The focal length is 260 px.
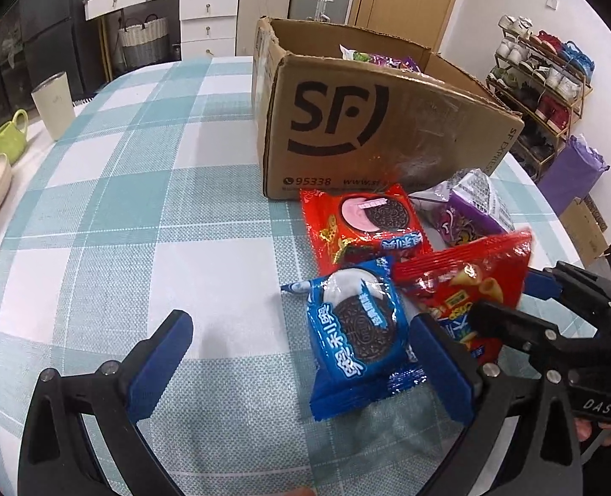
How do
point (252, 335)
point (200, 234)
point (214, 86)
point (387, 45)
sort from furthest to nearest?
point (214, 86) → point (387, 45) → point (200, 234) → point (252, 335)

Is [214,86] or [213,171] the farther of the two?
[214,86]

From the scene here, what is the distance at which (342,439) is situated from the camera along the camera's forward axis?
5.38 inches

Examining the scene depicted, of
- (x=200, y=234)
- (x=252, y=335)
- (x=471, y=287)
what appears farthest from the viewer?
(x=200, y=234)

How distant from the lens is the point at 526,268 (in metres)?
0.124

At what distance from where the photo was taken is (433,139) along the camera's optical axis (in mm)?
193

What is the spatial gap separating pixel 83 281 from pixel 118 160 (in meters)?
0.164

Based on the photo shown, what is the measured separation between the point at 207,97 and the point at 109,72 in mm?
2447

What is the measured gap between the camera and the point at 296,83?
0.456 ft

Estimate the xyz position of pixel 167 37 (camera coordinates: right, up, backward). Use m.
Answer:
(-1.130, 1.708, -1.371)

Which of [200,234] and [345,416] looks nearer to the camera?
[345,416]

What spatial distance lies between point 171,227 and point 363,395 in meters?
0.200

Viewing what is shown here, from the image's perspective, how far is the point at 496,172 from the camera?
0.357 m

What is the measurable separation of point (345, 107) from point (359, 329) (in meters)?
0.145

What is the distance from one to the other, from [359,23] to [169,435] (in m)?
3.457

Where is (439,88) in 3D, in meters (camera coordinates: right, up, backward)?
(0.101, 0.118, -0.149)

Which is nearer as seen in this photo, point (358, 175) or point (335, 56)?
point (358, 175)

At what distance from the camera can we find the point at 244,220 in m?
0.224

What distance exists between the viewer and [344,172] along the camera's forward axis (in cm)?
21.5

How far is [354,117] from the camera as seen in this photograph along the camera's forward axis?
168 millimetres

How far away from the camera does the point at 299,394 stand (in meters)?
0.152

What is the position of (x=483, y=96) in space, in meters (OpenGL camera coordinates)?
(0.219, 0.182, -0.221)

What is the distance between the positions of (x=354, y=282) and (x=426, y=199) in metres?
0.126
